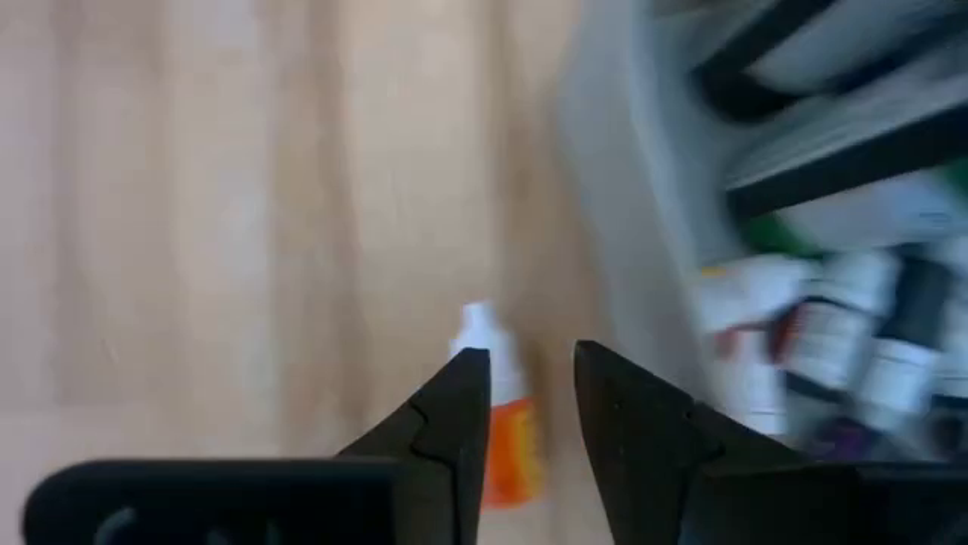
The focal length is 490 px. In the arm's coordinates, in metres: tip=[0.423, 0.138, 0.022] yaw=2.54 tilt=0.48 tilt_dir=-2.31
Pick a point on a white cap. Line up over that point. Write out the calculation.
White cap: pixel (481, 333)
Spot straight below the gripper: (518, 352)
Offset right in the picture ≈ -0.011 m
Offset up in the picture ≈ 0.005 m
Picture right, in the arm's axes = (cos(yaw), sin(yaw)) = (cos(2.54), sin(2.54)) = (-0.824, 0.566)
Picture up, in the arm's axes = (-sin(yaw), cos(yaw)) = (-0.566, -0.824)
Move = offset right × picture right + offset up × picture up = -0.011 × (-0.824, 0.566) + 0.005 × (-0.566, -0.824) = (0.006, -0.010) m
New position = tip + move = (0.423, 0.138) + (0.006, -0.010) = (0.429, 0.128) m
Distance to move = √(0.006² + (-0.010)²) = 0.012 m
Lined up before the move (within 0.02 m)? 0.012 < 0.02, so yes
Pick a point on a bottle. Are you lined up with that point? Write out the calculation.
Bottle: pixel (516, 471)
Spot straight below the gripper: (518, 352)
Offset right in the picture ≈ -0.001 m
Offset up in the picture ≈ -0.031 m
Picture right, in the arm's axes = (cos(yaw), sin(yaw)) = (cos(2.54), sin(2.54)) = (-0.824, 0.566)
Picture up, in the arm's axes = (-sin(yaw), cos(yaw)) = (-0.566, -0.824)
Move = offset right × picture right + offset up × picture up = -0.001 × (-0.824, 0.566) + (-0.031) × (-0.566, -0.824) = (0.018, 0.025) m
New position = tip + move = (0.423, 0.138) + (0.018, 0.025) = (0.441, 0.163) m
Distance to move = √(0.018² + 0.025²) = 0.031 m
Lined up (within 0.02 m)? 0.031 ≥ 0.02, so no
